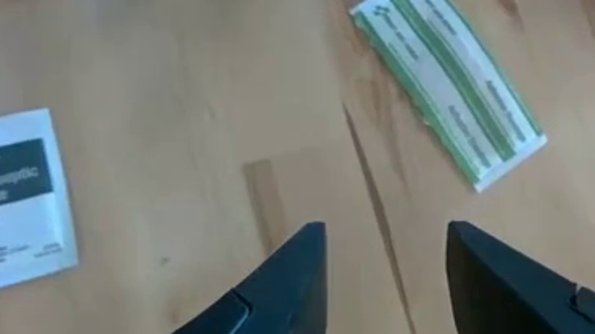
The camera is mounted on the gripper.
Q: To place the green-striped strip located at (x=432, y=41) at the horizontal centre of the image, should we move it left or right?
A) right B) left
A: B) left
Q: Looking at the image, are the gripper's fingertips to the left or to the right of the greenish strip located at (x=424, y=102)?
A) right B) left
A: B) left
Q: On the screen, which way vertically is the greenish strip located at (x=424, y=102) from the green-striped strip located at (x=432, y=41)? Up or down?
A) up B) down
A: B) down
